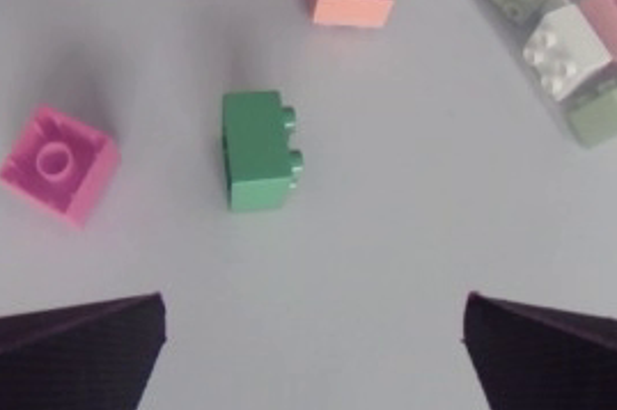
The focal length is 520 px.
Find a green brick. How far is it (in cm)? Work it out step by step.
Pixel: (258, 150)
Edge pixels: (224, 153), (293, 148)
Apparent span = sqrt((293 - 224)^2 + (153 - 148)^2) = 69 px
True span: about 2.1 cm
Depth = focal length * true span / apparent span = 520 * 2.1 / 69 = 15.8 cm
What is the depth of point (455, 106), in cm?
21.8
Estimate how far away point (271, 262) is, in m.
0.181
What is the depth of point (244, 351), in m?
0.167
